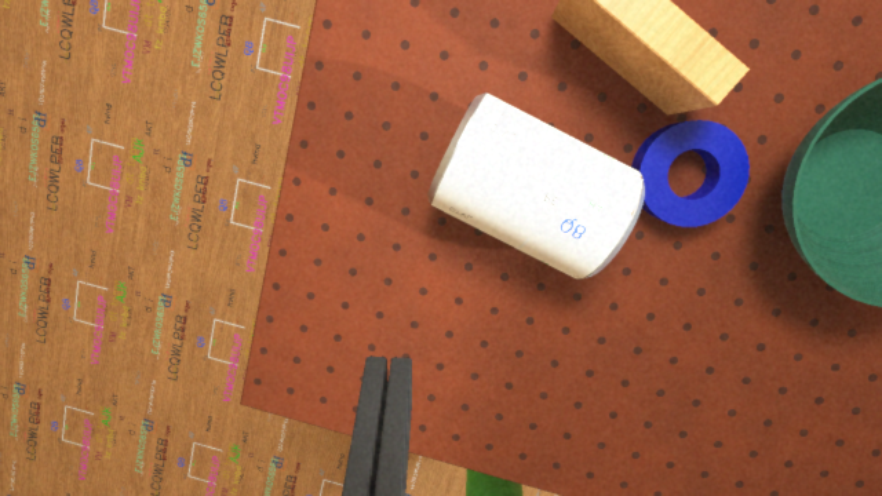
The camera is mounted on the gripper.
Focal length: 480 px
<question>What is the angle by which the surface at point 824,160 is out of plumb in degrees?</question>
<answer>About 90°.</answer>
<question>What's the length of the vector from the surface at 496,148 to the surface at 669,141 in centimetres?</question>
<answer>About 12cm.</answer>
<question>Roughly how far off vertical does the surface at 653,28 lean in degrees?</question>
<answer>About 90°.</answer>
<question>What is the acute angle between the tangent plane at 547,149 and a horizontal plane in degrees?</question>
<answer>About 39°.</answer>
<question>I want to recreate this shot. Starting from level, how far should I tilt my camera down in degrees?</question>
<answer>About 78°.</answer>
